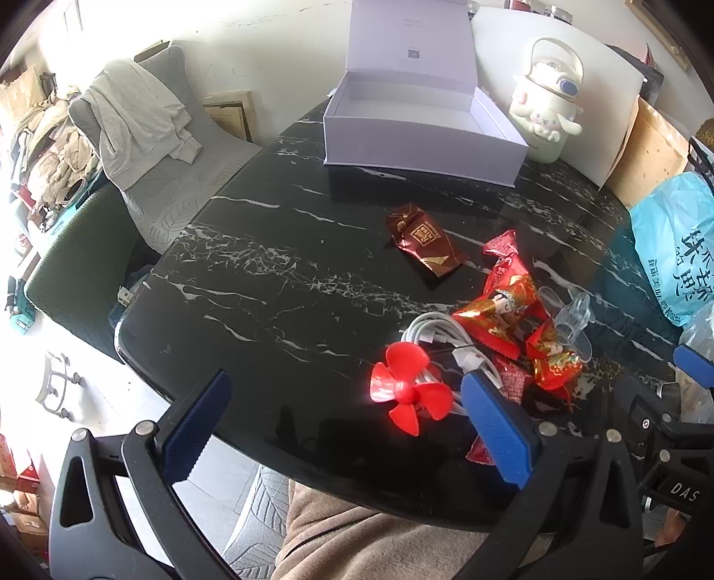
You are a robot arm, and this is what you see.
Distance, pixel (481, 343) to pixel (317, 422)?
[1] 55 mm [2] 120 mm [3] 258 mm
2
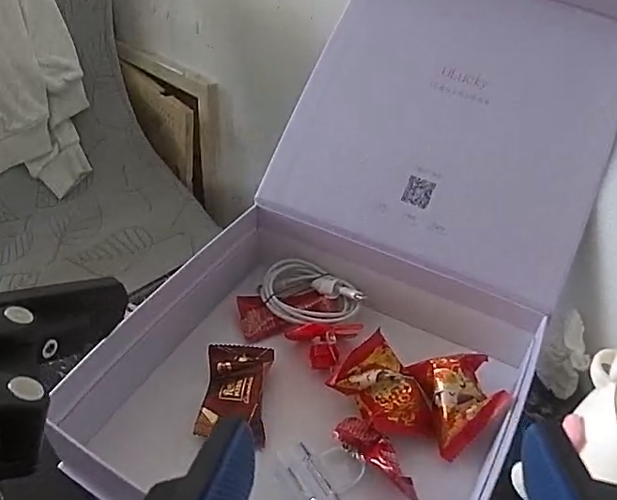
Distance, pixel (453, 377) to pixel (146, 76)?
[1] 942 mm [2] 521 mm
1
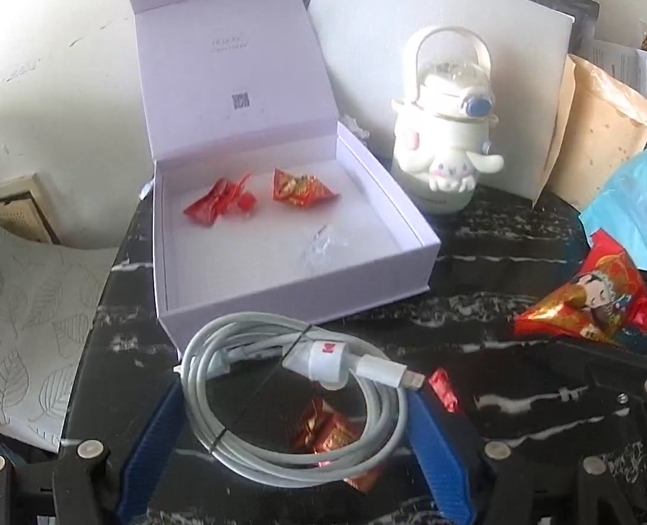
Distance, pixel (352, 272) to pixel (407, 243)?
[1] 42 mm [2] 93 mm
2
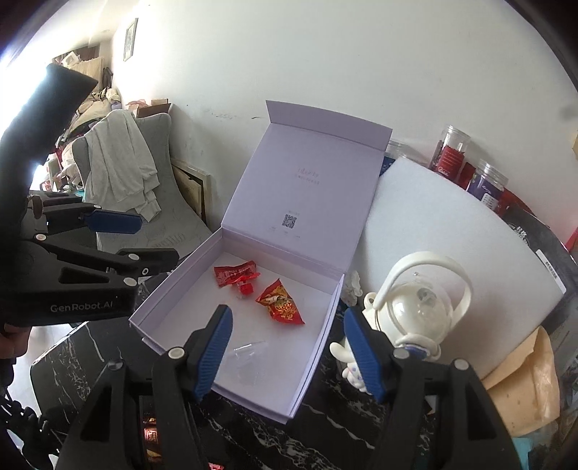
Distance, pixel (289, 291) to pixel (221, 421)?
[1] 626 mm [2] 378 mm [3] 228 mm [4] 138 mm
3
